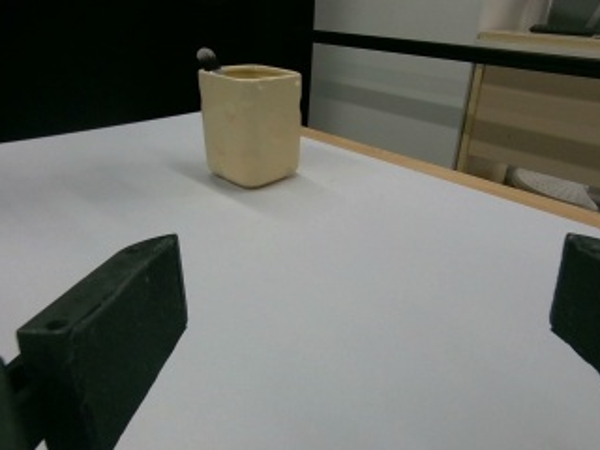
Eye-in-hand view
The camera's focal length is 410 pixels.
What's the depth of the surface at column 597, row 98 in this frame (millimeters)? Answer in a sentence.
From the lens, the surface at column 597, row 98 is about 1148 mm away.

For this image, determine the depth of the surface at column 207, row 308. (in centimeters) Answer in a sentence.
From the viewpoint of this photo, the surface at column 207, row 308 is 26.2 cm away.

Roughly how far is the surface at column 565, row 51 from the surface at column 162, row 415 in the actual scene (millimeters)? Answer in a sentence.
The vector from the surface at column 565, row 51 to the surface at column 162, row 415 has a length of 1405 mm.

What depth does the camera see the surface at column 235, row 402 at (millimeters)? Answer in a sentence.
In camera coordinates, the surface at column 235, row 402 has a depth of 200 mm.

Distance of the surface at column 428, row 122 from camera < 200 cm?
yes

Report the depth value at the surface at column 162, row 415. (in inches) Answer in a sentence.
The estimated depth of the surface at column 162, row 415 from the camera is 7.6 in.

